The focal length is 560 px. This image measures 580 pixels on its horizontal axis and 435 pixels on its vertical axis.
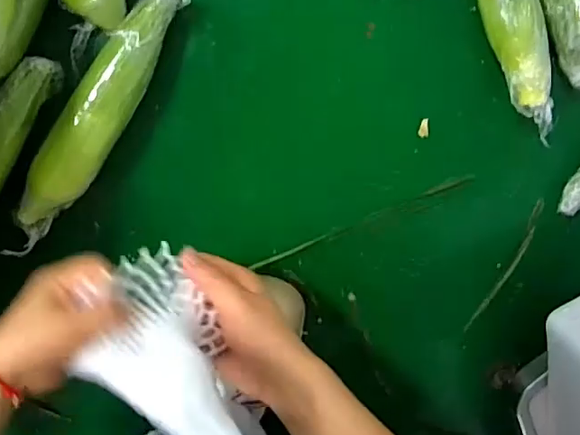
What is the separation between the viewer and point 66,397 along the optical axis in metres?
0.528

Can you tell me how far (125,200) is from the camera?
501 mm

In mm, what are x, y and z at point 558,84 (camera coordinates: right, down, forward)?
(290, -120, 524)

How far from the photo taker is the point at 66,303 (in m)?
0.365

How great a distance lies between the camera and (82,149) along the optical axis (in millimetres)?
441

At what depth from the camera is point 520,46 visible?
44.9 cm

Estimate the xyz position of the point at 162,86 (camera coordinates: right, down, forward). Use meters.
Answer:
(-0.112, -0.117, 0.480)

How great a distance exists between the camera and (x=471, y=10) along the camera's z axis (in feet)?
1.602

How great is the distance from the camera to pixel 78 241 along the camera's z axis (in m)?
0.506

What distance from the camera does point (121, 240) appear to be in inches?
19.95

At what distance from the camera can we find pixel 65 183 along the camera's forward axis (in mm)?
451
